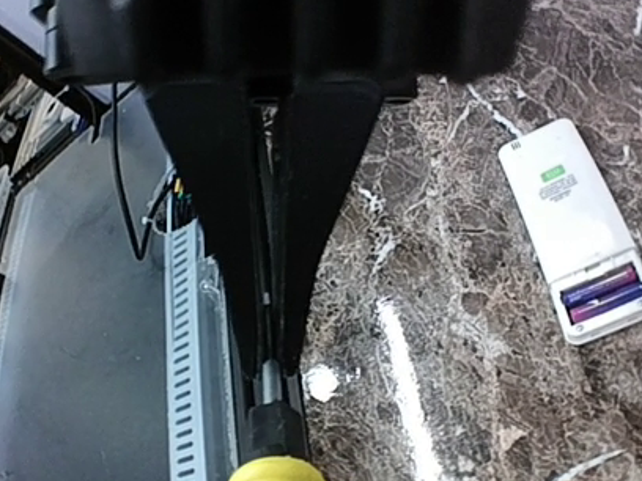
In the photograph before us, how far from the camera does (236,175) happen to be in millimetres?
109

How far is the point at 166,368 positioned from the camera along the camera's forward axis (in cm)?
43.6

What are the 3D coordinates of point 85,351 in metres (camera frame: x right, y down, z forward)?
(-0.243, 0.116, 0.516)

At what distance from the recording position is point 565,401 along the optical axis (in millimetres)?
259

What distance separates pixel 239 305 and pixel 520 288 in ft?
0.750

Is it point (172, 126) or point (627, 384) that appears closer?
point (172, 126)

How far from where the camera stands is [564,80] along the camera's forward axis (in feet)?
1.143

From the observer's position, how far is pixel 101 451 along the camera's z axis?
1.423 ft

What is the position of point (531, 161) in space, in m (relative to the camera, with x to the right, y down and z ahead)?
(0.131, -0.049, 0.318)

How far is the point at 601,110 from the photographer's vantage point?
0.321 m

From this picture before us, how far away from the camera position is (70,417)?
1.579ft

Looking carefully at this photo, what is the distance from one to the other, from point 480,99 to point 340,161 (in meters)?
0.310

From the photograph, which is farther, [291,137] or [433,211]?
[433,211]

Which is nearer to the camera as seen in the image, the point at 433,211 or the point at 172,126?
the point at 172,126

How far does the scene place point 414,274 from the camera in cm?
35.0

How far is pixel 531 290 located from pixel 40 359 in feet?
1.755

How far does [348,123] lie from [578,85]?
0.303 metres

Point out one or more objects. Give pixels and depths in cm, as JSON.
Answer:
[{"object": "batteries", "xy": [603, 293], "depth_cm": 26.0}]
